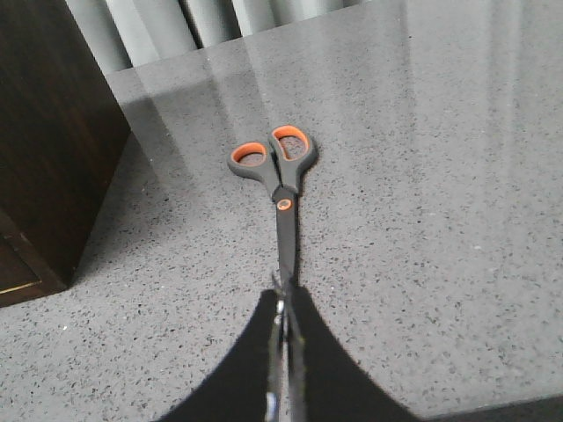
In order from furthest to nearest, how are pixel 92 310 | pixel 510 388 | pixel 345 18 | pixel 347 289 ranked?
pixel 345 18
pixel 92 310
pixel 347 289
pixel 510 388

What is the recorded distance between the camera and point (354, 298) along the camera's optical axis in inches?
9.74

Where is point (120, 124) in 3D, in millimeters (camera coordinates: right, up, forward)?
(-184, 87, 484)

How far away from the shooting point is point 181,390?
0.750ft

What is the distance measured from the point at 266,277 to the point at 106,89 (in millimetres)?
312

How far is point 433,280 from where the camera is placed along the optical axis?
0.244 meters

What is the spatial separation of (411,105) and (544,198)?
0.163m

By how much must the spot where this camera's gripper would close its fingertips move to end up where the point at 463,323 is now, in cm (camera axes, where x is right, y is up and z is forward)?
(8.9, -2.9, 10.2)

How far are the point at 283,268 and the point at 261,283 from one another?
0.056 ft

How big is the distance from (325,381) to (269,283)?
0.203m

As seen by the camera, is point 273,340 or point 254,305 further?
point 254,305

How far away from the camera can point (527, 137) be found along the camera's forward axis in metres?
0.324

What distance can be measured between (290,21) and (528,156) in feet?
1.668

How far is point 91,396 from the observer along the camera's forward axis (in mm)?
240

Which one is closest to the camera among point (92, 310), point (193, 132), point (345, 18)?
point (92, 310)

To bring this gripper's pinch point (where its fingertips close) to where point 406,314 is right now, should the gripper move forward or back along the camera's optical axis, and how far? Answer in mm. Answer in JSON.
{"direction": "forward", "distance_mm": 114}

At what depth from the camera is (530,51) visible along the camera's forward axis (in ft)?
1.413

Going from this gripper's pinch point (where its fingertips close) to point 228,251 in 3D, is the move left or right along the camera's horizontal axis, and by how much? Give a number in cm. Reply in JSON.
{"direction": "left", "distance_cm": 4.1}

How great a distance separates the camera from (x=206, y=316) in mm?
264

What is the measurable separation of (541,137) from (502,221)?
9.7cm

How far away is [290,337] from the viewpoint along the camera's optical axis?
0.291 feet

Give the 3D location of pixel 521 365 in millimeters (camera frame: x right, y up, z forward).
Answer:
(107, -74, 197)

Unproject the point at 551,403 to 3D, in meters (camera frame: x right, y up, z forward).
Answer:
(0.114, -0.087, 0.186)

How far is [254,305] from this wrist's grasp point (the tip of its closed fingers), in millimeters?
149

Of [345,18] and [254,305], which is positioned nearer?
[254,305]

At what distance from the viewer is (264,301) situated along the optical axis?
10.1cm
